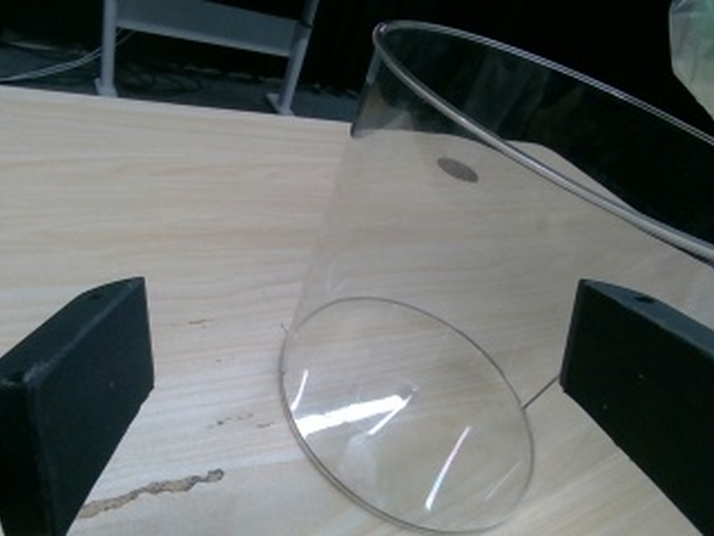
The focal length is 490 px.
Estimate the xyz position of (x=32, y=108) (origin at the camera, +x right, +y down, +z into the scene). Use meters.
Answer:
(-0.239, -0.118, 0.335)

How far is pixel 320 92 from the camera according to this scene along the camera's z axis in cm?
254.2

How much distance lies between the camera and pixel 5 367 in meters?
0.058

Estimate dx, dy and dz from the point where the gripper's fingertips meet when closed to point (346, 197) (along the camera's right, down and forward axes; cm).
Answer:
(-0.3, -2.9, 3.8)

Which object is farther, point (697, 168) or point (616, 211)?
point (697, 168)

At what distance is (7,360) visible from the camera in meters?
0.060

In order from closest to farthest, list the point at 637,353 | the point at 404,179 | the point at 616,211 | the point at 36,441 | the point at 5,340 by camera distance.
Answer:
the point at 36,441 < the point at 637,353 < the point at 616,211 < the point at 404,179 < the point at 5,340

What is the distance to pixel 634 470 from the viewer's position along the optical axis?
0.279 meters

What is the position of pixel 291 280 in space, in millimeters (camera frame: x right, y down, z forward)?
(-41, 8, 295)

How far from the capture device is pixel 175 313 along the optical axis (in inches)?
9.51

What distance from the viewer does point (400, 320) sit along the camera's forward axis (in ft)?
0.485

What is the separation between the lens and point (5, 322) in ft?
0.661

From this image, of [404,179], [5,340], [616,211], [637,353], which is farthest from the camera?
[5,340]

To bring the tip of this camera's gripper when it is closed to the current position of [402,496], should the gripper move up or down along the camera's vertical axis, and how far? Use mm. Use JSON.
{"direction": "down", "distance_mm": 84}

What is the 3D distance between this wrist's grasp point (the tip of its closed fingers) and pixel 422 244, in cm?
2.9

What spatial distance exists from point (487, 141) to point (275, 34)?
6.771ft

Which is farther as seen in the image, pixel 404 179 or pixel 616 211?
pixel 404 179

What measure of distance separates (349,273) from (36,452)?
106 millimetres

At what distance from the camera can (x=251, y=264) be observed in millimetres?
292

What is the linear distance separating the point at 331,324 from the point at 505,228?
0.248ft

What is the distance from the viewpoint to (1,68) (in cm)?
161.9

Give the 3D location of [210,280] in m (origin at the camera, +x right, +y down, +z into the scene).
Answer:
(-0.083, 0.007, 0.269)

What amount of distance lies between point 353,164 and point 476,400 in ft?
0.269

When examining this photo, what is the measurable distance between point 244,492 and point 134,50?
90.18 inches

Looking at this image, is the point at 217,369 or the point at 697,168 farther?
the point at 217,369

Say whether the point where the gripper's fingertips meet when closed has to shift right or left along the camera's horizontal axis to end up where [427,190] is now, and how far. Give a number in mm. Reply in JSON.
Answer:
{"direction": "right", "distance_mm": 18}

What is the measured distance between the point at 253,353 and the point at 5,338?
11.0 cm
